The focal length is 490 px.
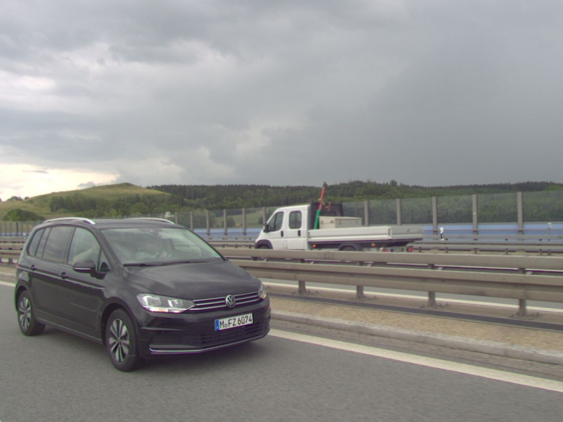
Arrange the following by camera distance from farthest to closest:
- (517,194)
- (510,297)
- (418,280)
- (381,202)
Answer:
(517,194)
(381,202)
(418,280)
(510,297)

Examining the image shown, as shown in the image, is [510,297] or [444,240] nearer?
[510,297]

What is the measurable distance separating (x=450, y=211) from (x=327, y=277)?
6558 millimetres

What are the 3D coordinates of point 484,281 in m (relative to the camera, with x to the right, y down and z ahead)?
(2.72, 0.91, 6.23)

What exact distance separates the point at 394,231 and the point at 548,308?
23.6 feet

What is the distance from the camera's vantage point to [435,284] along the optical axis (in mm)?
6732

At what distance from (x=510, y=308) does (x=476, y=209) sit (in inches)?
596

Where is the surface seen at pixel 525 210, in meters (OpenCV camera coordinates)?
(10.45, -0.04, 19.92)

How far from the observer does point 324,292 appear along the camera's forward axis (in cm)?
966

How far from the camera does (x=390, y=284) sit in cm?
725

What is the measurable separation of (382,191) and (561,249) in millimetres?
7960

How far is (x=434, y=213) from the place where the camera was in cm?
2280

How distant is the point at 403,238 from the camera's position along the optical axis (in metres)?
14.2

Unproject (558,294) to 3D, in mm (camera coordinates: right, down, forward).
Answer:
(3364, 976, 5599)

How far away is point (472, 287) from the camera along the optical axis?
6.36 metres

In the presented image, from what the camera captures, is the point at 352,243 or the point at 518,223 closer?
the point at 352,243

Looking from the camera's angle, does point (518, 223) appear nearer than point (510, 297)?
No

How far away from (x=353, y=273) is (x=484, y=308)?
209 centimetres

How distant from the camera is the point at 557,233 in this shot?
1903cm

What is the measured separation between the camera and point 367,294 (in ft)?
31.8

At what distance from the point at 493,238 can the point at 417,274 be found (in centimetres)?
816

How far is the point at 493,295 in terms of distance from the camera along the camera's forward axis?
6.11m

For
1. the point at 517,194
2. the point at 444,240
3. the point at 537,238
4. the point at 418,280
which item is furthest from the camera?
the point at 517,194
